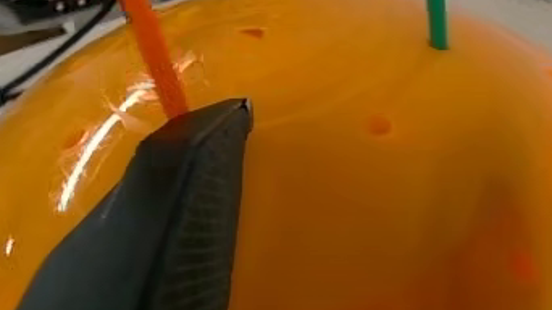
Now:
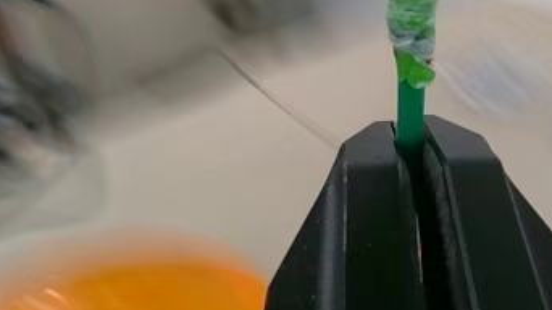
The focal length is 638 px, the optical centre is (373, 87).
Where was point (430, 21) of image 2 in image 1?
moved
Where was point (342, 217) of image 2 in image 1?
on the gripper
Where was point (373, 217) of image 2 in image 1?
on the gripper
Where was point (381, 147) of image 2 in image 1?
on the gripper
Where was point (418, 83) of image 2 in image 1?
on the gripper
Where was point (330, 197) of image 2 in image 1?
on the gripper
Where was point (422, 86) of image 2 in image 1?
on the gripper
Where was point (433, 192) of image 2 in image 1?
on the gripper
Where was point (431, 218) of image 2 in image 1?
on the gripper
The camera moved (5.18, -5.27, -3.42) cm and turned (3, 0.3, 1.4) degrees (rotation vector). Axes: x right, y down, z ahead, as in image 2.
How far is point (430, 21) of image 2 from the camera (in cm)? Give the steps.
Same point in image 1: it moved, so can't triangulate
Depth by eye ≈ 9.0 cm
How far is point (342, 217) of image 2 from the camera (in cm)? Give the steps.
Same point in image 1: it moves with the camera, so can't triangulate
Depth by eye ≈ 7.0 cm
